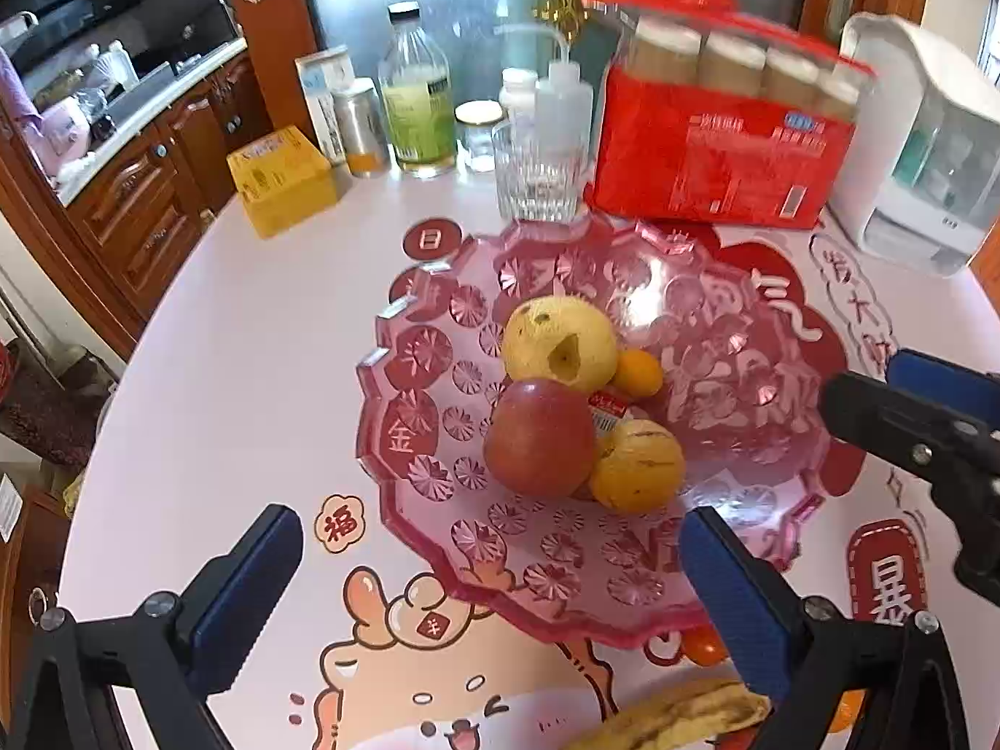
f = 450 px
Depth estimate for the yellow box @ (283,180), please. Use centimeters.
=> I'd say 41.3 centimeters.
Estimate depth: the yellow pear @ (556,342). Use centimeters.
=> Somewhere near 26.0 centimeters.
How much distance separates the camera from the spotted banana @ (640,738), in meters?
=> Approximately 0.163 meters.
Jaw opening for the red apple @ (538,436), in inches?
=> 2.4 inches wide.
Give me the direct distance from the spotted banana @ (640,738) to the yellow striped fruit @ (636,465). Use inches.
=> That's roughly 5.9 inches.
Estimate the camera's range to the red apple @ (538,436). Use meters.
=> Somewhere near 0.221 meters.
